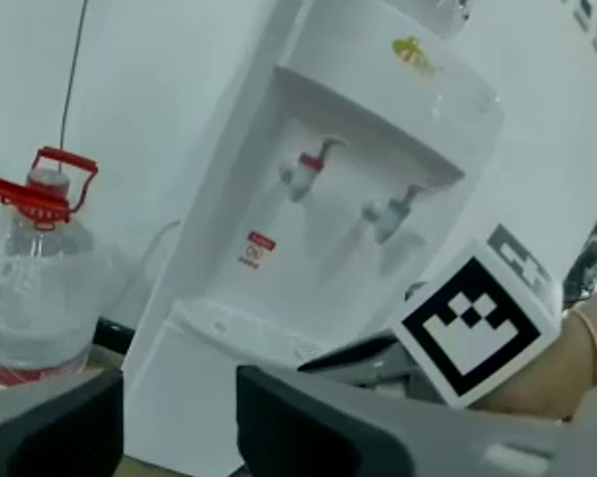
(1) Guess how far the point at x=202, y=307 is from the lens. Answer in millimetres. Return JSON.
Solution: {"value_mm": 361}
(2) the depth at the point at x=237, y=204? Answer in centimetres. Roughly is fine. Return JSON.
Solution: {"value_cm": 34}
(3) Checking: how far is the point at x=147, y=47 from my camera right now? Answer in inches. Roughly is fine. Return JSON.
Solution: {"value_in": 17}
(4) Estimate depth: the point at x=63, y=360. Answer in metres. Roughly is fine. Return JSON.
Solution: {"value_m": 0.35}
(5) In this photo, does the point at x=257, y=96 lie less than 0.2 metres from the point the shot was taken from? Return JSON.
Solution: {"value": false}
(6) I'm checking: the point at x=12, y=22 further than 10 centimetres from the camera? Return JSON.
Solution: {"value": true}
